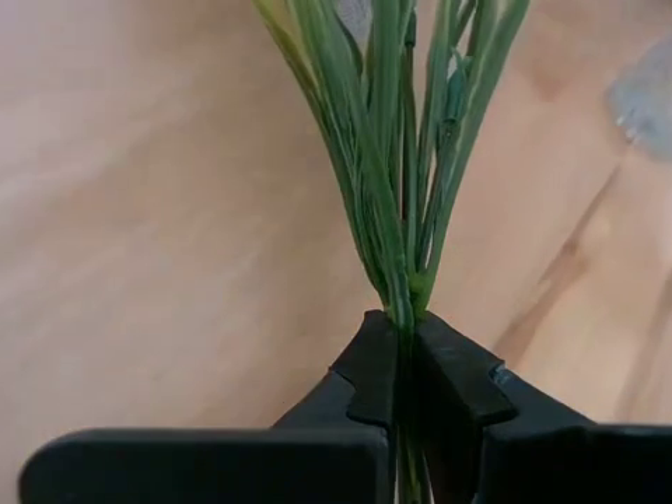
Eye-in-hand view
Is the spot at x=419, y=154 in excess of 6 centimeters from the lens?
Yes
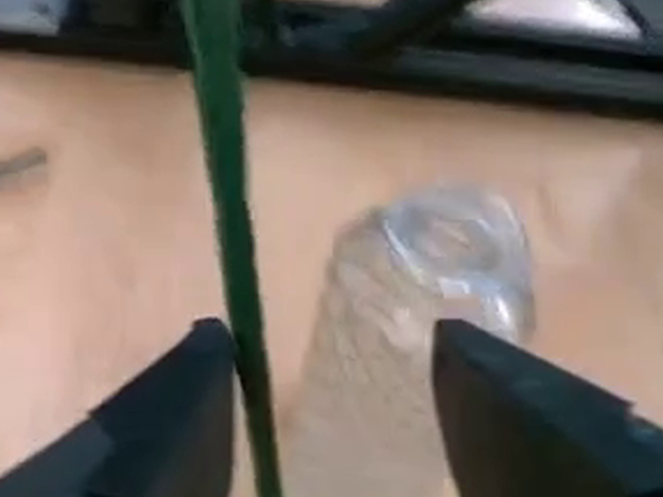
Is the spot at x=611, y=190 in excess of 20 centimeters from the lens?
Yes
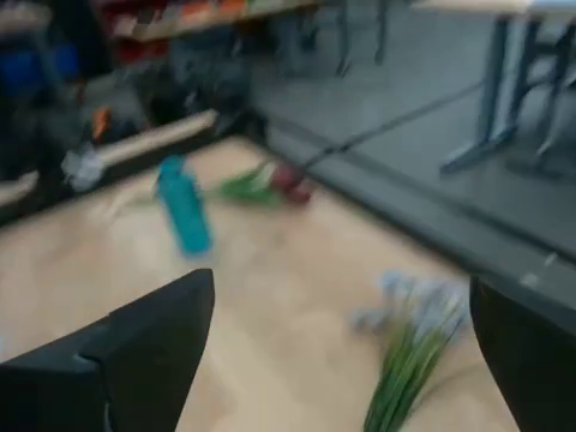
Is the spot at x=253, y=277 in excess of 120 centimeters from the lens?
No
